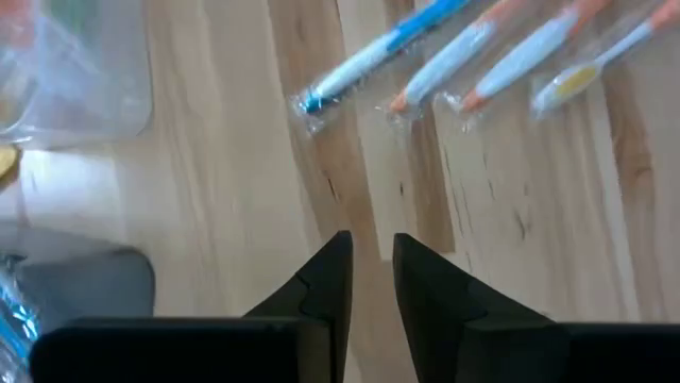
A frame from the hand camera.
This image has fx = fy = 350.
Q1. For the next grasp on the orange-and-white toothbrush located at x=560, y=28, shift left or shift right?
A1. right

Q2. By how much should the gripper move forward to bring its tips level with the orange-and-white toothbrush located at x=560, y=28 in centimeters?
A2. 10.3 cm

Q3. How big a vertical shift, in the gripper frame, aims the gripper at the orange-and-white toothbrush located at x=560, y=28 in centimeters?
A3. up: 7.7 cm

